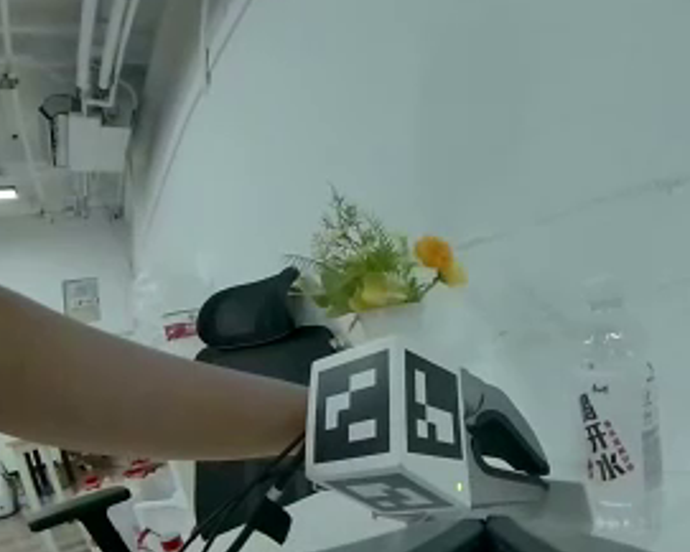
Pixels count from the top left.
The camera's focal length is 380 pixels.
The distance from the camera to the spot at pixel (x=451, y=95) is 52.1 cm.
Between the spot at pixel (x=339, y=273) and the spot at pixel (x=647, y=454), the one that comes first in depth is the spot at pixel (x=647, y=454).
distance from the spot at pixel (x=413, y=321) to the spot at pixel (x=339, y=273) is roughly 9.4 cm
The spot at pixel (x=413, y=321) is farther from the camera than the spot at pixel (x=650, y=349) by 12.1 cm.
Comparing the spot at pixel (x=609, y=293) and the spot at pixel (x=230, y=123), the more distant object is the spot at pixel (x=230, y=123).
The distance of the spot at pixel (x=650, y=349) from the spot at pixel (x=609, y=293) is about 7.3 cm.
